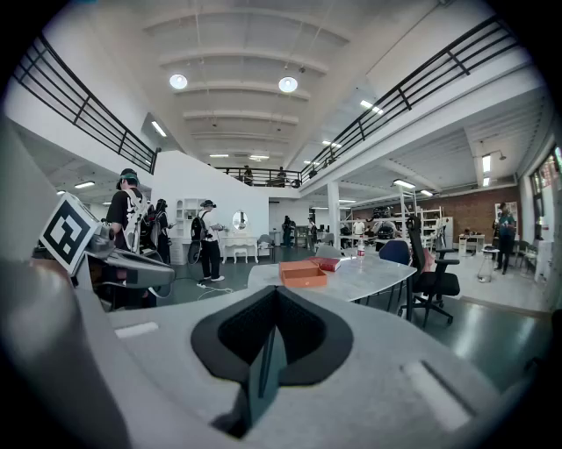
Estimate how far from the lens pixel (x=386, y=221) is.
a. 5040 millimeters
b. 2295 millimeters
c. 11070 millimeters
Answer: b
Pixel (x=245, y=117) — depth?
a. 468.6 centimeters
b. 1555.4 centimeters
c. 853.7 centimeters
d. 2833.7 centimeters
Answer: a
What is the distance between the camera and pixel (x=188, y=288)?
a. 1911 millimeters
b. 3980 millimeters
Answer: a
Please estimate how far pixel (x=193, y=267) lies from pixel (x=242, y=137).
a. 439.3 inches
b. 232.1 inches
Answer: b
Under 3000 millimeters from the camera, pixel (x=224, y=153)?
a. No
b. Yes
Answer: a
